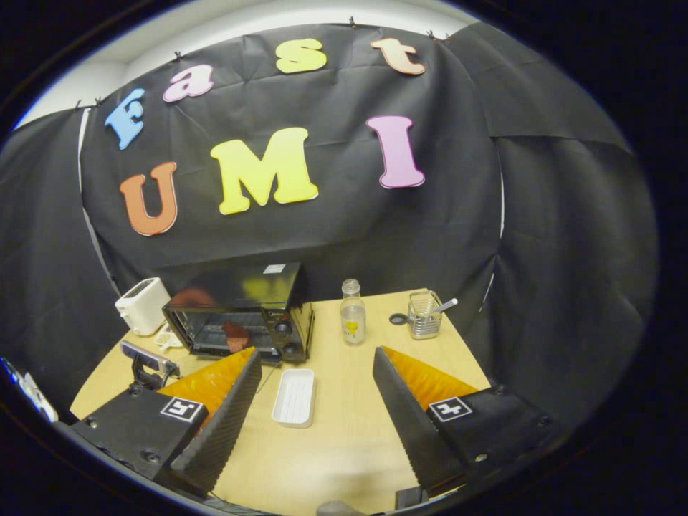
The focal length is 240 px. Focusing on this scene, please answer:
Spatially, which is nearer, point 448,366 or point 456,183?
point 448,366

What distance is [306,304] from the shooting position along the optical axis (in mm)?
613

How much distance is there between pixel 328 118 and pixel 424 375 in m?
0.829

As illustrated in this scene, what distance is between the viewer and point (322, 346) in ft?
1.857

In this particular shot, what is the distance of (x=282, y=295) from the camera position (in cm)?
46.9

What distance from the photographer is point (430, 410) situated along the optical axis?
0.068 metres

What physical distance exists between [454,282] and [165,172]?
127.5cm

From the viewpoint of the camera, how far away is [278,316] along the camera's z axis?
0.431 meters

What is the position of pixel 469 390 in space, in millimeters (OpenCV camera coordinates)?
(65, 72, 82)

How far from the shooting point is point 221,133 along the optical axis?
62.0cm

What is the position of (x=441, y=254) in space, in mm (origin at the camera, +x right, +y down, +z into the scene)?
(377, -16, 831)

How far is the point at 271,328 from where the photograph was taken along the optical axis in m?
0.443

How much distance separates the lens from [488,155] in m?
0.675

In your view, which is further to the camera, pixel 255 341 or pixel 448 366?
pixel 255 341

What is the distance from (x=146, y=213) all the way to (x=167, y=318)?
597 millimetres

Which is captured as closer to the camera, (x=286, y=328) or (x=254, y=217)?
(x=286, y=328)

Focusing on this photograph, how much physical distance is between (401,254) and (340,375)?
53.0 cm

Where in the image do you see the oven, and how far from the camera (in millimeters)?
(241, 312), 431 millimeters
